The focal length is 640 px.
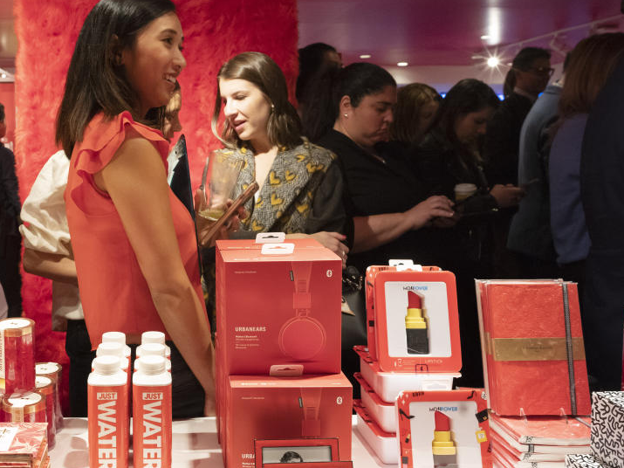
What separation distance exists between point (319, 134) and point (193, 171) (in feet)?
1.62

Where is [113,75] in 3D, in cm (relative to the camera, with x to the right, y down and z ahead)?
(-59, -47, 185)

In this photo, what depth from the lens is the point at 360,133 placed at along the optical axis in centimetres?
247

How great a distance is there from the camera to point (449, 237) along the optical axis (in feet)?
8.62

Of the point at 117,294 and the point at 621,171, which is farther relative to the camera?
the point at 621,171

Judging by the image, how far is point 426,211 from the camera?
8.51 ft

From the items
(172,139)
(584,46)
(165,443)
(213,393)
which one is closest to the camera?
(165,443)

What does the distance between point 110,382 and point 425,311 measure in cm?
74

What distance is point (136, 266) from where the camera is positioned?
175cm

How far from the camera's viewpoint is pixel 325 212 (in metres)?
2.33

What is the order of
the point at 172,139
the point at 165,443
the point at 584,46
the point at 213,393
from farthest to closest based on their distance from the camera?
the point at 584,46 → the point at 172,139 → the point at 213,393 → the point at 165,443

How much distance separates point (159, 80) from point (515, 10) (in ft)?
5.35

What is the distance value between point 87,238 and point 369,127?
120 centimetres

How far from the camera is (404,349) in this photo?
4.96 ft

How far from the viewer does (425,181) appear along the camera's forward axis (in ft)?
8.58

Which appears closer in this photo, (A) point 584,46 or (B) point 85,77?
(B) point 85,77

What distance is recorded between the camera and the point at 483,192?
2.72 meters

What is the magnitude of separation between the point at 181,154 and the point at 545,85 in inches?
61.8

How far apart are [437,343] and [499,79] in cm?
164

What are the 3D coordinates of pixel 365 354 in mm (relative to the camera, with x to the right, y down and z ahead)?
(135, 306, 1640)

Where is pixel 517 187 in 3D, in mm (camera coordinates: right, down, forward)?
(861, -196, 2736)

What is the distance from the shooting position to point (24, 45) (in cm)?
224

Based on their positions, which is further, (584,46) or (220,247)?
(584,46)
